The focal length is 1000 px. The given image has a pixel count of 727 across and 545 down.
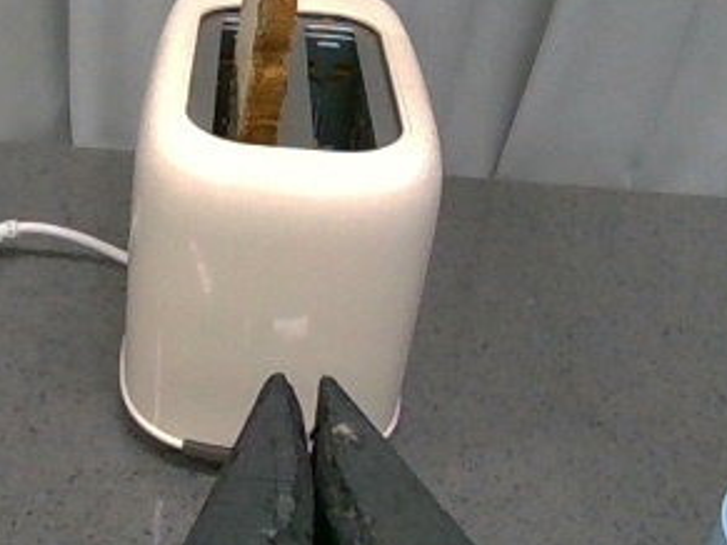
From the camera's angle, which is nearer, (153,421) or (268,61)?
(268,61)

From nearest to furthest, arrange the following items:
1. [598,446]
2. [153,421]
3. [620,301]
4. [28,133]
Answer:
[153,421], [598,446], [620,301], [28,133]

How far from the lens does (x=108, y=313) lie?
21.46 inches

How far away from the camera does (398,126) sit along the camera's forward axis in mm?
431

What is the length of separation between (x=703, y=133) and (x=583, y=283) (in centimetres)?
16.2

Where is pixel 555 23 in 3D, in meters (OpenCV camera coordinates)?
(0.120, -0.158, 0.654)

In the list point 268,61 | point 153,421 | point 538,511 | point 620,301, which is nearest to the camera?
point 268,61

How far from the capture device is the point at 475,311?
60.2cm

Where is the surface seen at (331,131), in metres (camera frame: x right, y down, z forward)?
(-0.018, -0.074, 0.528)

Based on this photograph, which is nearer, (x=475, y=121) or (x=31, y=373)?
(x=31, y=373)

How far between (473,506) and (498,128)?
12.61 inches

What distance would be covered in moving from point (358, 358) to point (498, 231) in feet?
0.88

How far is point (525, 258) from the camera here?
659 millimetres

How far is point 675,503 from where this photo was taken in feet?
1.65

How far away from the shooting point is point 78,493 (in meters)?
0.44

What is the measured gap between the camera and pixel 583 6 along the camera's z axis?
2.127ft

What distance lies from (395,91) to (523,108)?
257 millimetres

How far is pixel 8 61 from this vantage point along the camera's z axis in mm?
664

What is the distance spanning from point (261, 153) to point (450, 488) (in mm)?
195

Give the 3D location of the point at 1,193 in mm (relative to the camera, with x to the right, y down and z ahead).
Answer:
(-238, -52, 628)

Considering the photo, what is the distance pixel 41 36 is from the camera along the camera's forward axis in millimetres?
657

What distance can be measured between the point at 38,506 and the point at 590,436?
0.28m

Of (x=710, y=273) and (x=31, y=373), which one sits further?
(x=710, y=273)
